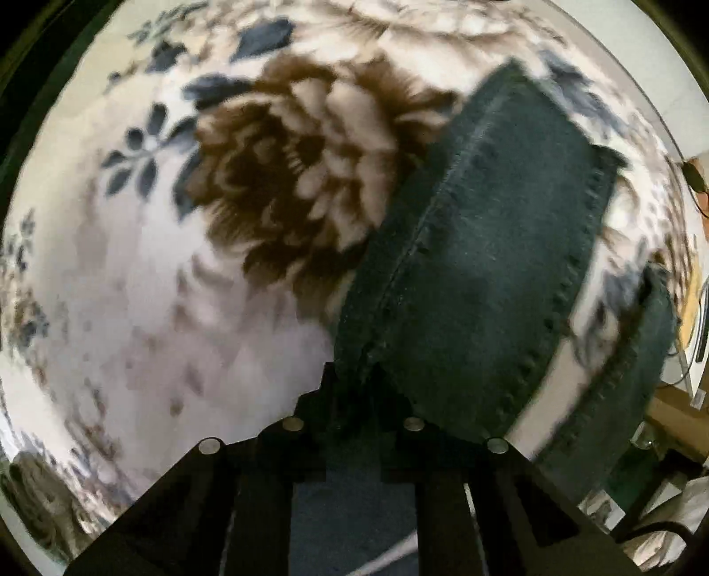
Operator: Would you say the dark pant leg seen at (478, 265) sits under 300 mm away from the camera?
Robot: Yes.
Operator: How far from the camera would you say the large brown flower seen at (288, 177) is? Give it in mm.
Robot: 136 mm.
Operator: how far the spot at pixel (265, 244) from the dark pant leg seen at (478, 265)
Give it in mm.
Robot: 108 mm.
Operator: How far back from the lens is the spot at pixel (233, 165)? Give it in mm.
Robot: 134 mm.
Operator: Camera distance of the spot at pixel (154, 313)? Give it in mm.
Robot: 142 mm.
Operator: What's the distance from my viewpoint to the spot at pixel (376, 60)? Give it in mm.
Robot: 128 mm.
